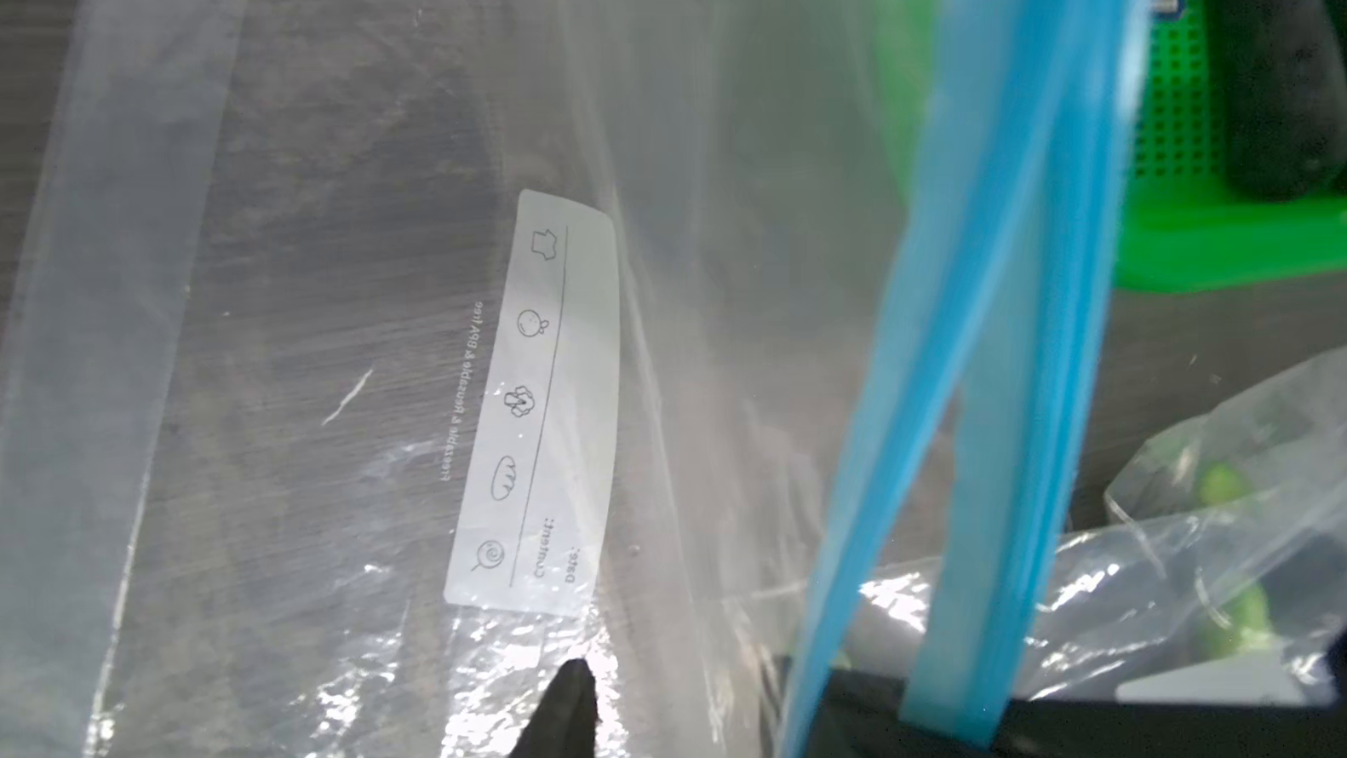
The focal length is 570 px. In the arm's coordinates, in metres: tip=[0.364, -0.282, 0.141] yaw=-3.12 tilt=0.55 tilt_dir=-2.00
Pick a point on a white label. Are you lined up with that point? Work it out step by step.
White label: at (525, 552)
Where the gripper would land: (586, 527)
Gap right in the image ≈ -0.021 m
Gap up in the image ≈ -0.008 m
Image right, in the arm's axes = (cos(yaw), sin(yaw)) = (cos(-3.12), sin(-3.12)) = (-1.000, -0.022)
Image up, in the arm's axes = (-sin(yaw), cos(yaw)) = (0.022, -1.000)
Move = gap right * image right + gap up * image up = -0.021 * (-1.000, -0.022) + (-0.008) * (0.022, -1.000) = (0.021, 0.008) m
Target = tip + move = (0.364, -0.282) + (0.021, 0.008) = (0.385, -0.274) m
Distance to move = sqrt(0.021^2 + 0.008^2) = 0.022 m
Lined up (within 0.02 m)? 0.022 >= 0.02, so no
